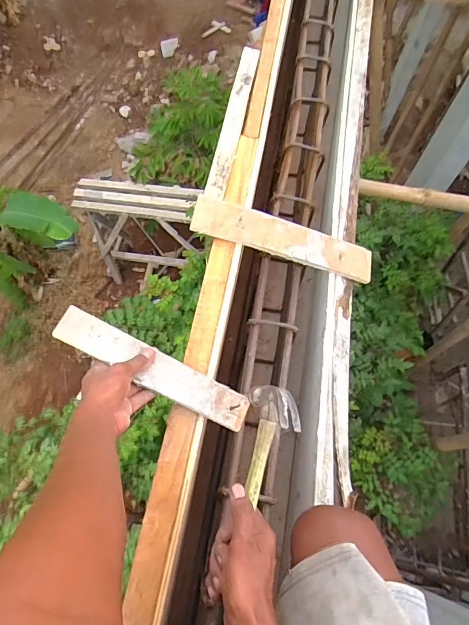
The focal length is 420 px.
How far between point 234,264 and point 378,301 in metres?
1.577

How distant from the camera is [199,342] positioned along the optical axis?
65.4 centimetres

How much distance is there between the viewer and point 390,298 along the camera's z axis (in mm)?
2105

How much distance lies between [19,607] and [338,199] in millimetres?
776

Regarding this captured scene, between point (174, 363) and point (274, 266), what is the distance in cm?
52.9

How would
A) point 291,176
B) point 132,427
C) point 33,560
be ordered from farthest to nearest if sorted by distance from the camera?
point 132,427, point 291,176, point 33,560

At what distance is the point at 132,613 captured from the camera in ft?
1.682

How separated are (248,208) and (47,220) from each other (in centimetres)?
191.1

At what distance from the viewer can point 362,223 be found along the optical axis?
6.536 feet

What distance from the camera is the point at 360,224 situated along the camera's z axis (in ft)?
6.483

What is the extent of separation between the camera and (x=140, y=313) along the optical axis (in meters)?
2.385

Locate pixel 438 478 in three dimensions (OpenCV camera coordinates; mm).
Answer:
(1171, 956, 2406)

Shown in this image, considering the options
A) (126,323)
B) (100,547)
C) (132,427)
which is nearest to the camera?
(100,547)

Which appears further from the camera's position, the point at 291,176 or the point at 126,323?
the point at 126,323

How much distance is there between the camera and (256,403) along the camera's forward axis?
1.806 ft

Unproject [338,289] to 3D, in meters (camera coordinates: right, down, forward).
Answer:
(0.186, -0.041, 0.752)

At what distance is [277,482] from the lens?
89.1cm

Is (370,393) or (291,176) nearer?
(291,176)

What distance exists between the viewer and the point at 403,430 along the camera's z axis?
6.913 ft

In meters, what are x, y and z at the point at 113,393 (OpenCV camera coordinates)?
(-0.146, 0.099, 0.506)

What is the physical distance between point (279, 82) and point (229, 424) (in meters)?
1.248

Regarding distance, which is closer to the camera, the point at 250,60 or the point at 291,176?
the point at 250,60

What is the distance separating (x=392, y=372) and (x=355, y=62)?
1318mm
